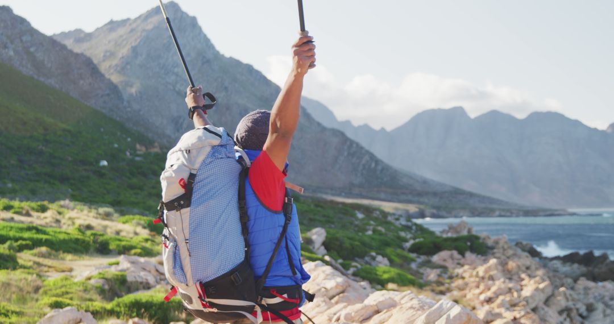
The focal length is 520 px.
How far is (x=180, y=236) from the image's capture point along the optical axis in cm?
366

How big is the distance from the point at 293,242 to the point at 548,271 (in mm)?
26727

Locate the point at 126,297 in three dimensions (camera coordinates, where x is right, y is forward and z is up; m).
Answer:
(-3.33, 9.57, -2.49)

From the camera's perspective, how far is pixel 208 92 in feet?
18.1

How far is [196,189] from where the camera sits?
363cm

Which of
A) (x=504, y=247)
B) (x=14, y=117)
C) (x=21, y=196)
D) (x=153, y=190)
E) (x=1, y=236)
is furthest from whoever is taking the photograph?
(x=14, y=117)

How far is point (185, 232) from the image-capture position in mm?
3645

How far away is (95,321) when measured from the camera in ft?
24.8

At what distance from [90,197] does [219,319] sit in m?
29.3

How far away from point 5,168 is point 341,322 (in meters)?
33.6

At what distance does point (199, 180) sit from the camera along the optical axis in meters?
3.64

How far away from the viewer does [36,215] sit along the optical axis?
2019cm

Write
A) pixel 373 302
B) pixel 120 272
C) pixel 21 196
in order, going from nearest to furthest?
pixel 373 302 < pixel 120 272 < pixel 21 196

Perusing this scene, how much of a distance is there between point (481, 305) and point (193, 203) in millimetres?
13267

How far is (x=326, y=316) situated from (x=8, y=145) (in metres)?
39.9

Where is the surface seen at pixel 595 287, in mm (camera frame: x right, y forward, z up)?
(12717, 22875, -5550)

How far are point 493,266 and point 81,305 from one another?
15489 millimetres

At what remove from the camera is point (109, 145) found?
5606 centimetres

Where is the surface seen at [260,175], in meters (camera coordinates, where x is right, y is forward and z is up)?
(-0.32, 3.60, -0.10)

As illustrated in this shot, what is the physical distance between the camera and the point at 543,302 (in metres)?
15.1

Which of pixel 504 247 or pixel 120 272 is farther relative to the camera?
pixel 504 247

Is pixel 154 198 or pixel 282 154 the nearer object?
pixel 282 154

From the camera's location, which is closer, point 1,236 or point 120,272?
point 120,272
